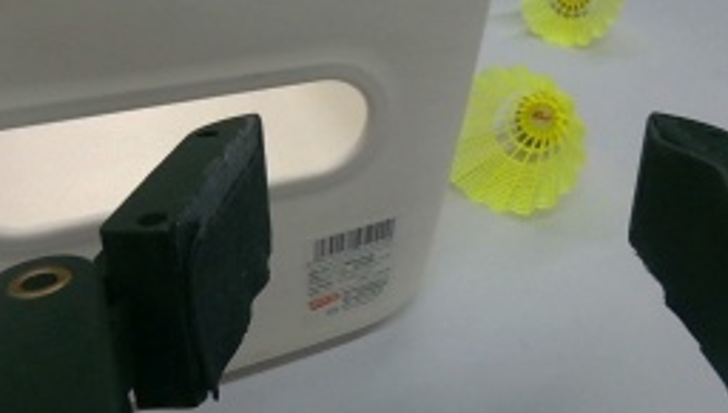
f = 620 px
Does the point at [95, 78] sit beyond the 6.3 cm mark from the camera?
Answer:
Yep.
How far is the point at [86, 69] to the point at [75, 138]?
Answer:
About 19.7 cm.
depth from camera for the point at [354, 200]
Answer:
About 16.2 cm.
Compare the depth of the point at [388, 237] and the point at [86, 69]. Which is farther?
Answer:
The point at [388, 237].
Need to know if the point at [75, 138] is further from the camera than the point at [476, 46].
Answer:
Yep.
In three-dimensional space, how far apart are the point at [354, 200] and the point at [555, 343]?
Answer:
About 10.8 cm.
Quick one: depth of the point at [555, 343]?
Answer:
About 22.4 cm.
